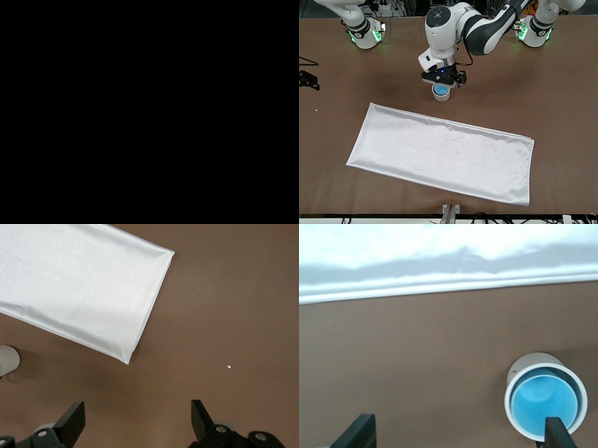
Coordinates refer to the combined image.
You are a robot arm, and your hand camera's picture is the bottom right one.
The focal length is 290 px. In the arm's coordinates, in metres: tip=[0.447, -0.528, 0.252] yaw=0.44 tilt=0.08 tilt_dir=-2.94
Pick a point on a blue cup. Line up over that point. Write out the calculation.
Blue cup: pixel (539, 400)
Going straight down, the gripper lands at: (486, 351)
Error right in the picture ≈ 0.067 m
Error up in the picture ≈ -0.049 m
Picture right, in the arm's axes = (cos(yaw), sin(yaw)) = (cos(0.44), sin(0.44)) = (0.905, 0.426)
Picture up, in the arm's axes = (-sin(yaw), cos(yaw)) = (-0.426, 0.905)
Move = error right · picture right + error up · picture up = 0.067 · (0.905, 0.426) + (-0.049) · (-0.426, 0.905) = (0.082, -0.016) m
Target = tip + move = (0.447, -0.528) + (0.082, -0.016) = (0.529, -0.544) m
Length of the move = √(0.082² + (-0.016)²) = 0.084 m
Lined up to begin with (within 0.02 m)? 0.084 ≥ 0.02, so no
